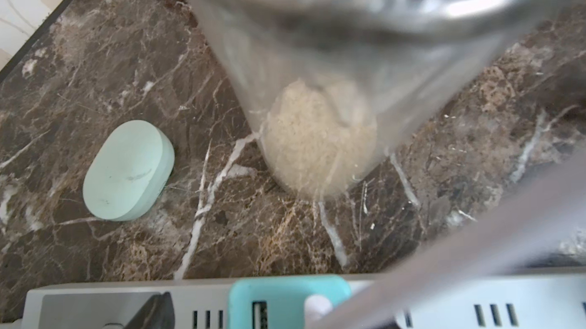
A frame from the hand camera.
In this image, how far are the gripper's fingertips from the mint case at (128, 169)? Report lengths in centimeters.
Approx. 11.2 cm

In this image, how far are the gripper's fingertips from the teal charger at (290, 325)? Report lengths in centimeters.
Approx. 1.4 cm

